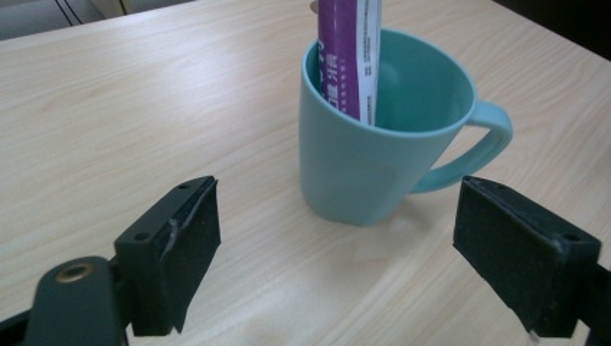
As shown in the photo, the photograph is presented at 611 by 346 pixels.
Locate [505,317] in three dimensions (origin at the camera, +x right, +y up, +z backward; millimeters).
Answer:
(124, -90, -192)

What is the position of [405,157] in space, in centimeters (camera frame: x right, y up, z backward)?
(4.6, 0.7, -14.3)

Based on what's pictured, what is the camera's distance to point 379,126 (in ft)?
0.73

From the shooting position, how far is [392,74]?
197mm

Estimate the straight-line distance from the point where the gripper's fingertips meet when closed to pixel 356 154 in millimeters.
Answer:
40

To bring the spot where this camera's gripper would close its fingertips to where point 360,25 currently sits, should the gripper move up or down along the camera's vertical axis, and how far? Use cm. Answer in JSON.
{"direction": "up", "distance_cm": 8.2}

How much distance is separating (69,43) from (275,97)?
206mm

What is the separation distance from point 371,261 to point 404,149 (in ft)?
0.31

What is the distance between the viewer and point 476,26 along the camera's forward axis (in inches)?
15.98

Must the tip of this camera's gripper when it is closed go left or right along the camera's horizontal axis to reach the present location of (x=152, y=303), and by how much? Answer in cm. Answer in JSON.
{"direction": "left", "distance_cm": 4.2}

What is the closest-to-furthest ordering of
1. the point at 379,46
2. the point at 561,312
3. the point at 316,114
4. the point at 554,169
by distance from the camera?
1. the point at 561,312
2. the point at 316,114
3. the point at 379,46
4. the point at 554,169

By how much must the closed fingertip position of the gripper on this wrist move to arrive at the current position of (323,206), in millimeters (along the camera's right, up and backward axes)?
(2, -14, -91)

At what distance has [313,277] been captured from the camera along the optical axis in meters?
0.19

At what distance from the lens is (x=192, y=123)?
0.26m

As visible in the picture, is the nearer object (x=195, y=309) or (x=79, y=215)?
(x=195, y=309)

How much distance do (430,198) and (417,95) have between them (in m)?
0.08

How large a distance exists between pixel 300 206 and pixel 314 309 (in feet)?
0.23

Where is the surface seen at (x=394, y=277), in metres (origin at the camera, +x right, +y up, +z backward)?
(0.056, -0.066, -0.199)

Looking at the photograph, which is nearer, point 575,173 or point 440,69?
point 440,69

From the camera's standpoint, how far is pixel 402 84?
0.649 ft

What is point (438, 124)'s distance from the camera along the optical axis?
182 mm

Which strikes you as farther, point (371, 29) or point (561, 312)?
point (371, 29)

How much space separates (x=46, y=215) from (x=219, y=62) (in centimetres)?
19.1

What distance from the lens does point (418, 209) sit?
23.1 centimetres

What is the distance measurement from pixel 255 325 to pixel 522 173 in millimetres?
244

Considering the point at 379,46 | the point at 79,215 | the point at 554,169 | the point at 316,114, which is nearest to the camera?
the point at 316,114

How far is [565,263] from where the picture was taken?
0.203 ft
